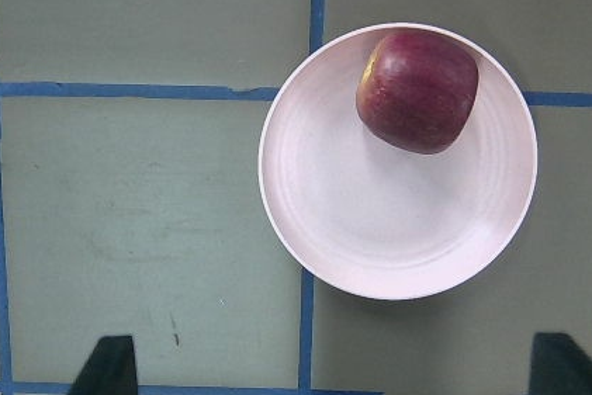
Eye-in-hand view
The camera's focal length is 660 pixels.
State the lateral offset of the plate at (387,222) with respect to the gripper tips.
58 mm to the right.
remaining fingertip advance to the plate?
332 mm.
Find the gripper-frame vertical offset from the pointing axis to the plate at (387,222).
53 mm down.
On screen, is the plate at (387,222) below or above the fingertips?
Above.
